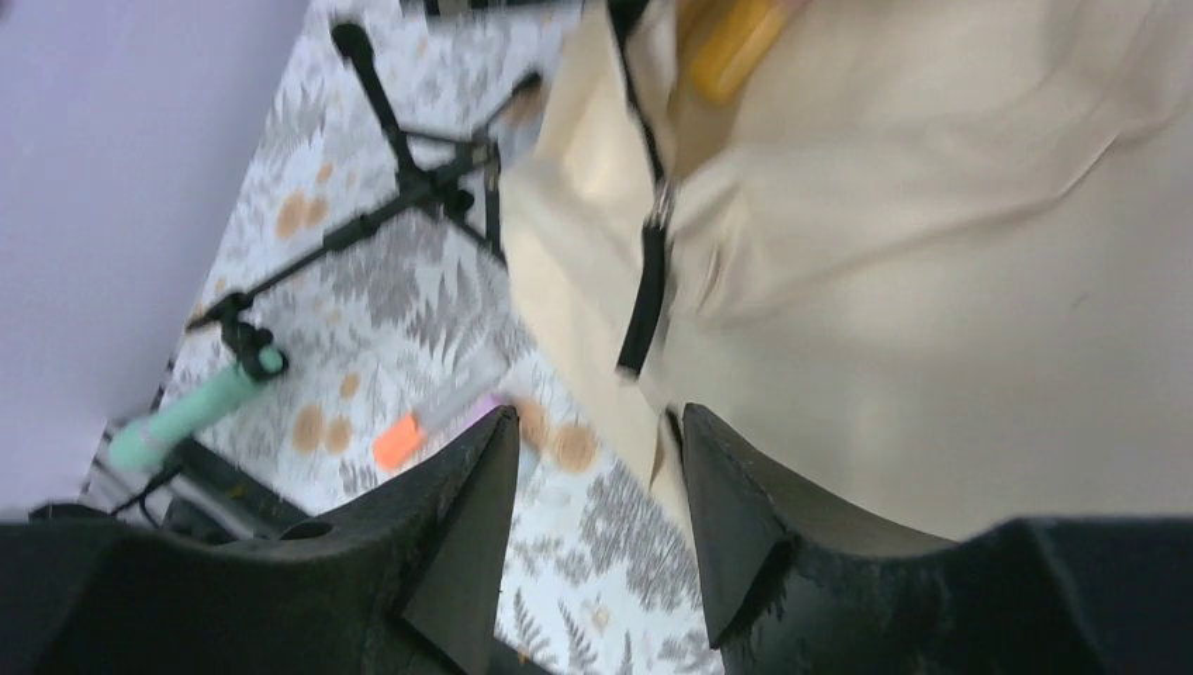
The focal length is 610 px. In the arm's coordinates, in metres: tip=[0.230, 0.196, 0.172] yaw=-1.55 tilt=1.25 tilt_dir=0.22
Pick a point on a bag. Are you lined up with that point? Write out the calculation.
Bag: pixel (905, 267)
Going straight down, the gripper lands at: (787, 475)
Gap right in the image ≈ 0.068 m
Gap up in the image ≈ 0.051 m
Image right, in the arm's axes = (cos(yaw), sin(yaw)) = (cos(-1.55), sin(-1.55)) = (0.021, -1.000)
Image up, in the arm's axes = (-sin(yaw), cos(yaw)) = (1.000, 0.021)
Move = gap right × image right + gap up × image up = 0.068 × (0.021, -1.000) + 0.051 × (1.000, 0.021) = (0.052, -0.067) m
New position = tip + move = (0.230, 0.196) + (0.052, -0.067) = (0.282, 0.129) m
Distance to move = √(0.052² + (-0.067)²) = 0.085 m
Lined up (within 0.02 m)? 0.085 ≥ 0.02, so no
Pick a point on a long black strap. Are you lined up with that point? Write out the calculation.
Long black strap: pixel (656, 231)
Going straight down, the gripper lands at: (787, 475)
Gap right in the image ≈ 0.003 m
Gap up in the image ≈ 0.063 m
Image right, in the arm's axes = (cos(yaw), sin(yaw)) = (cos(-1.55), sin(-1.55)) = (0.021, -1.000)
Image up, in the arm's axes = (-sin(yaw), cos(yaw)) = (1.000, 0.021)
Move = gap right × image right + gap up × image up = 0.003 × (0.021, -1.000) + 0.063 × (1.000, 0.021) = (0.063, -0.002) m
New position = tip + move = (0.230, 0.196) + (0.063, -0.002) = (0.293, 0.194) m
Distance to move = √(0.063² + (-0.002)²) = 0.063 m
Lined up (within 0.02 m)? 0.063 ≥ 0.02, so no
